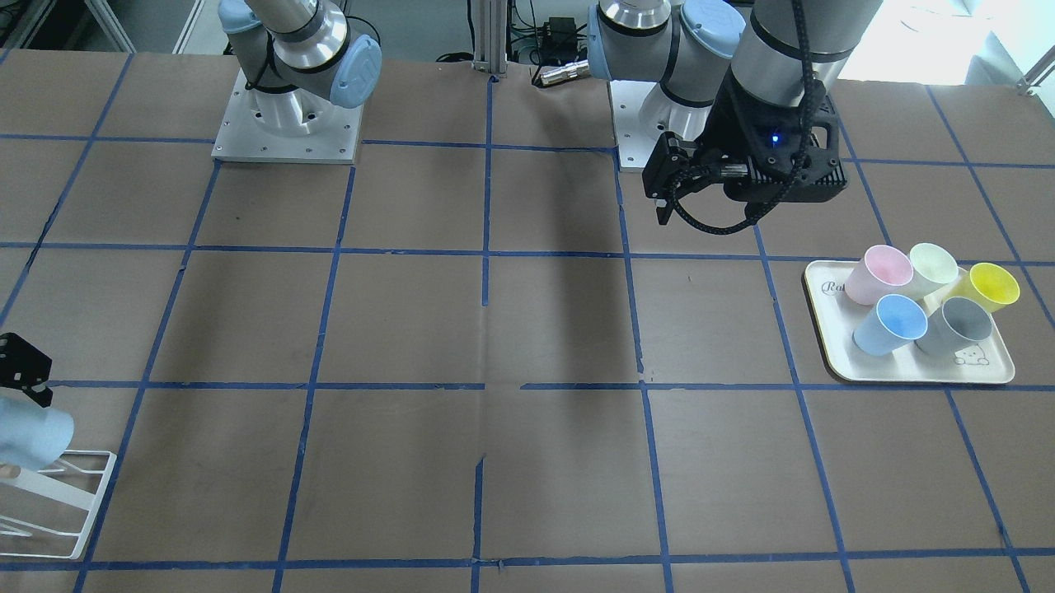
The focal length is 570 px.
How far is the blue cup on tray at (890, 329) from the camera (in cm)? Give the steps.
Real size ≈ 7.3 cm
Edge pixels: (873, 312), (907, 346)
Apparent size = √((907 − 873)² + (346 − 312)²) = 48 px
Depth = focal length × real size / apparent size = 570 × 7.3 / 48 = 86.7 cm
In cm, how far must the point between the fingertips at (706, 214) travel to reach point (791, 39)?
22.1
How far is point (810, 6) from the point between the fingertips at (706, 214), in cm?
24.5
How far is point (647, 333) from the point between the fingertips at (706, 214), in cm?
35.5
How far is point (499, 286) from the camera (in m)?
0.941
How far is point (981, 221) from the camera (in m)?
1.058
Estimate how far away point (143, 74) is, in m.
1.142
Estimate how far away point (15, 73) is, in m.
1.127
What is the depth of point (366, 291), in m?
0.926
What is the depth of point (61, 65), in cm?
115.0
